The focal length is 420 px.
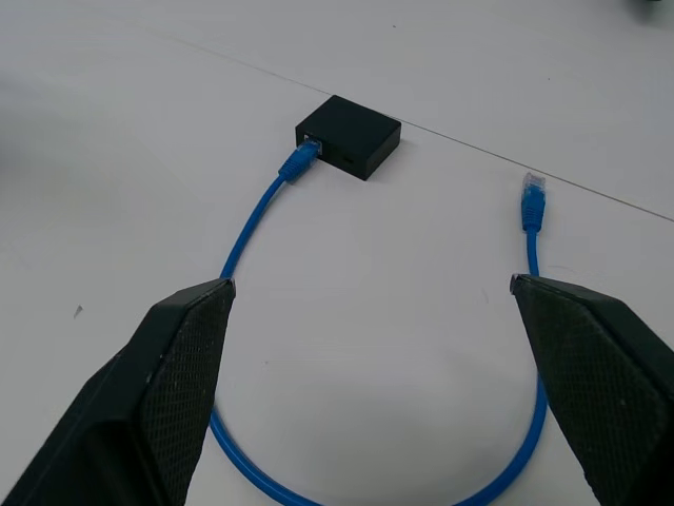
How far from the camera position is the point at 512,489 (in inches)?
6.48

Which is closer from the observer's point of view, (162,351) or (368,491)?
(162,351)

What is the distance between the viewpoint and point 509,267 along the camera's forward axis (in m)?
0.234

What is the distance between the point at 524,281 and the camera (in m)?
0.098

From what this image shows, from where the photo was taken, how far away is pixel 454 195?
26.8 cm

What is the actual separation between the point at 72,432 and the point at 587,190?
0.990 ft

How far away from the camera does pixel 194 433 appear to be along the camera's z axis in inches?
2.93

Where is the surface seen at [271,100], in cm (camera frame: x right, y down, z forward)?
(-4.6, -11.6, 31.7)

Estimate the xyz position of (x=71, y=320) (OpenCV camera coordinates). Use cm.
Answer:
(-13.2, 3.5, 20.9)

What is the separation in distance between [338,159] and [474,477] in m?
0.194

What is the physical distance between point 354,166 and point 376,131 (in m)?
0.030

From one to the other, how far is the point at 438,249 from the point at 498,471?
0.118 meters

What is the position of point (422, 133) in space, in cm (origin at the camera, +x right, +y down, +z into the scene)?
(6.6, -8.7, 30.1)

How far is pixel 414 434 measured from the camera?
0.176m

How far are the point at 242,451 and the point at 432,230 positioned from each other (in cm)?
15.8

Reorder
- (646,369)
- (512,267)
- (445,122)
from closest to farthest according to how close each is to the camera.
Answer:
1. (646,369)
2. (512,267)
3. (445,122)

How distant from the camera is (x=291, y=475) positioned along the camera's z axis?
0.544 feet

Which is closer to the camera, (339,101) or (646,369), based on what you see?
(646,369)

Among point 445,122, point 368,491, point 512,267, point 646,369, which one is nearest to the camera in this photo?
point 646,369

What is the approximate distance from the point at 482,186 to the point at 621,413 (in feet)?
0.738

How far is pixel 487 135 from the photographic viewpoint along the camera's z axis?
0.301 meters

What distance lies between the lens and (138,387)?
0.060m

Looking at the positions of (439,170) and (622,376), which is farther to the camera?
(439,170)
